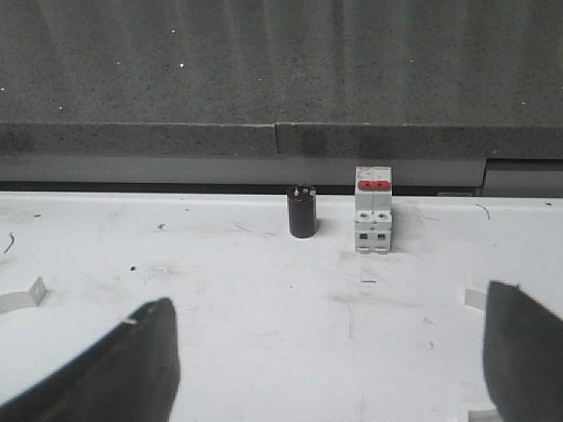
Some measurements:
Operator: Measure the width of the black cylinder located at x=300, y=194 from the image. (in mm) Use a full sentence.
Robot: The true width of the black cylinder located at x=300, y=194 is 27 mm.
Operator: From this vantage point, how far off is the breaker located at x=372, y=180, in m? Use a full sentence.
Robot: The breaker located at x=372, y=180 sits 0.509 m from the camera.
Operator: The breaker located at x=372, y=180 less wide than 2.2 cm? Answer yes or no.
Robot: no
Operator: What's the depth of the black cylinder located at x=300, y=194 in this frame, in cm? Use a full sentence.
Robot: The camera sees the black cylinder located at x=300, y=194 at a depth of 52.9 cm.
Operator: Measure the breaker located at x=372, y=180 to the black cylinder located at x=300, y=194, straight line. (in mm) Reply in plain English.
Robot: Straight-line distance, the breaker located at x=372, y=180 to the black cylinder located at x=300, y=194: 74 mm.
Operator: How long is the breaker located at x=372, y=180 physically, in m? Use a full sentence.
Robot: The real-world length of the breaker located at x=372, y=180 comes to approximately 0.083 m.
